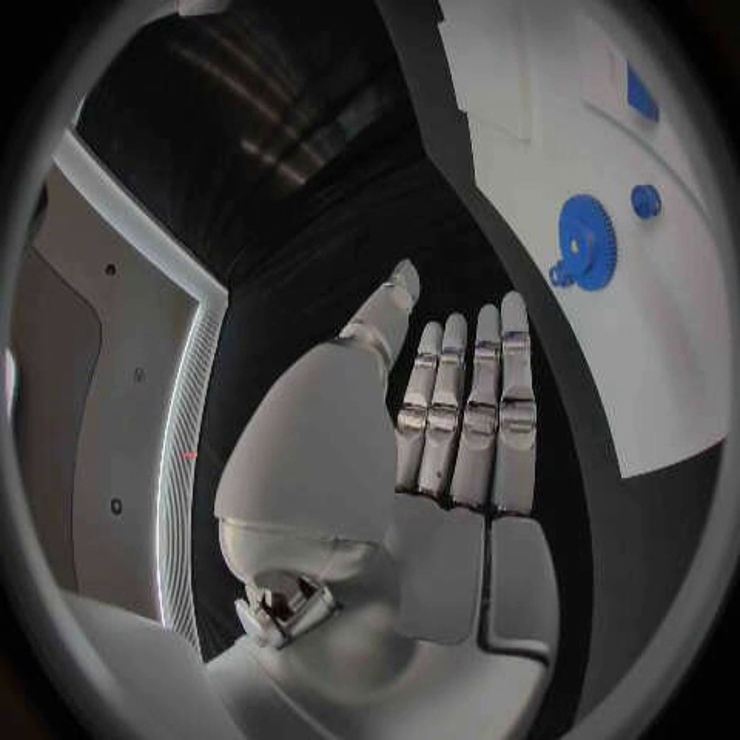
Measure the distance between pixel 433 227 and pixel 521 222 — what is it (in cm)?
75.7

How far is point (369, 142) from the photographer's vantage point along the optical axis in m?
0.890

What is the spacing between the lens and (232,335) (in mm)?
1436

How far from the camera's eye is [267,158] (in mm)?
861

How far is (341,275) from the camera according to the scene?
1.002 metres

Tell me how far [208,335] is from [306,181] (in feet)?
4.248

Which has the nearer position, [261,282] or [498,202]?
[498,202]

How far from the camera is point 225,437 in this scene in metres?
1.196

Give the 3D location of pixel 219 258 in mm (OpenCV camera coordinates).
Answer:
(-1237, -735, 1344)

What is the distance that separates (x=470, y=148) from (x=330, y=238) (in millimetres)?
1043

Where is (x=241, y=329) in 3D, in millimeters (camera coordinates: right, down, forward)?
(-977, -253, 1377)

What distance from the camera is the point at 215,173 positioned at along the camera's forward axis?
0.827 metres

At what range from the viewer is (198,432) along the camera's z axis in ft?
4.518

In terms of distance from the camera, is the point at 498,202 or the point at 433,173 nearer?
the point at 498,202

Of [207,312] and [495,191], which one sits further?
[207,312]

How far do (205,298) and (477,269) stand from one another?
1.971m

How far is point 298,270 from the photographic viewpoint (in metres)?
1.187
